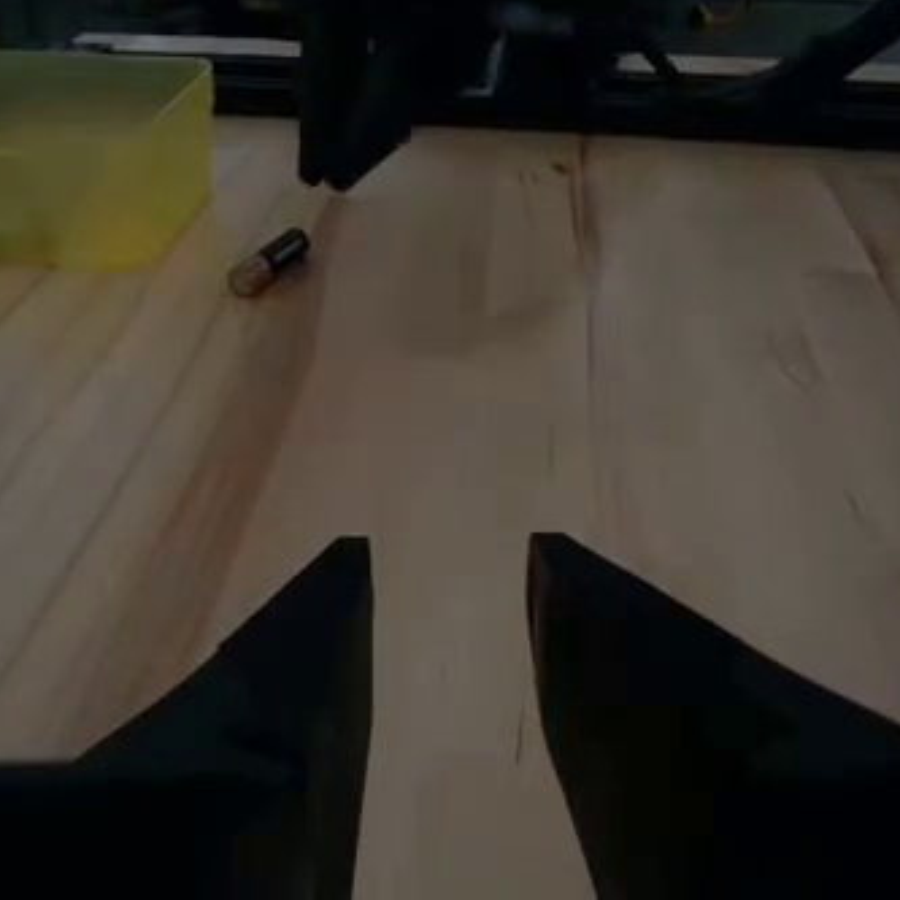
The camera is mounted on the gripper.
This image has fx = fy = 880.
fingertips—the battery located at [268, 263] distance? The gap from the gripper tips to the battery located at [268, 263] is around 321 mm.
